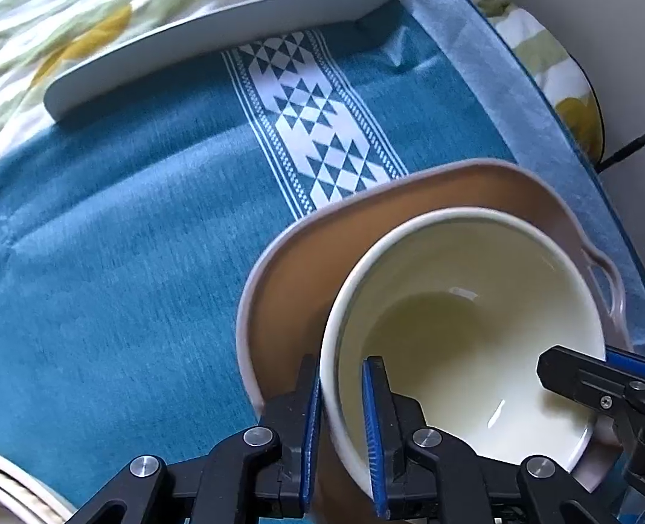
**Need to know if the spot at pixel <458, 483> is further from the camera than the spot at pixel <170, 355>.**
No.

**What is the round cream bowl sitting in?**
It is sitting in a brown dish with a handle.

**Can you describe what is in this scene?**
A cream bowl with a white rim rests in a brown dish on a blue cloth decorated with a strip of triangle patterns. Black gripper fingers with blue inner faces reach in from the bottom and right, with one jaw on each side of the bowl's left rim. Part of a white object and some leaf-patterned fabric show at the top, and the edge of another pale round item is in the bottom left corner.

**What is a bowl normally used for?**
A bowl is normally used for holding or serving food.

